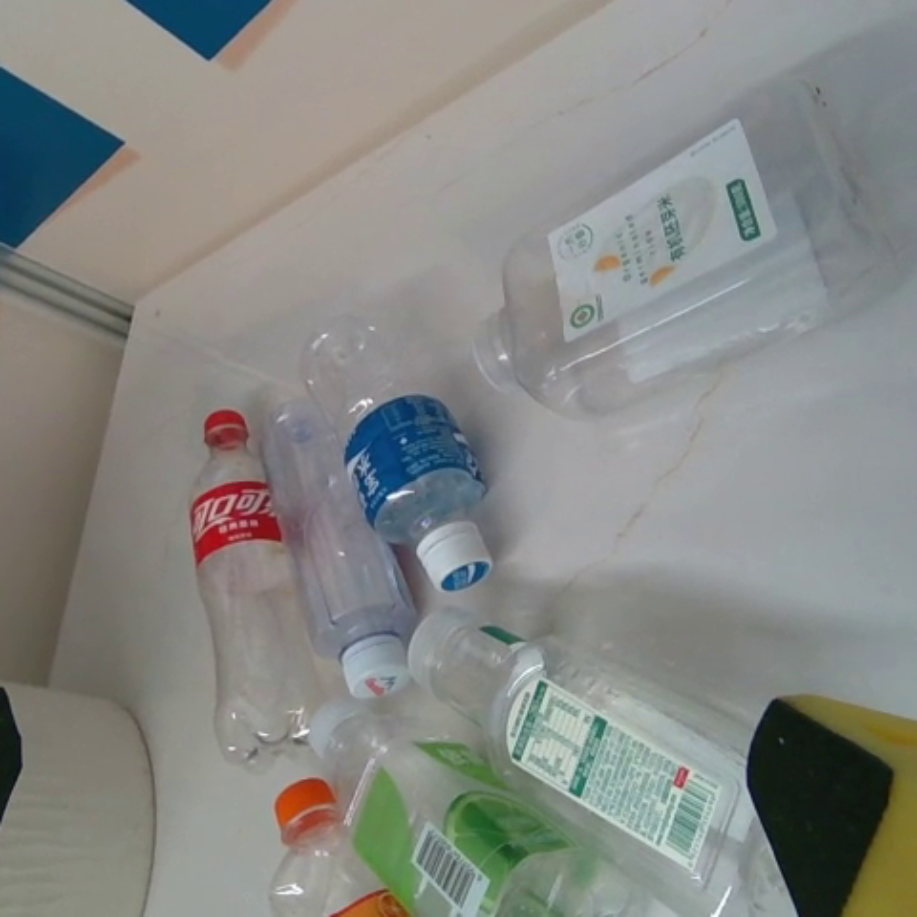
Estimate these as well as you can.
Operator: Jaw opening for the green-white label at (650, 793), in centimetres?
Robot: 2.8
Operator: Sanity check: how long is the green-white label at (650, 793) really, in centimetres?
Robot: 7.2
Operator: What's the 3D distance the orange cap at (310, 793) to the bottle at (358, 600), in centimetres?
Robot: 9.9
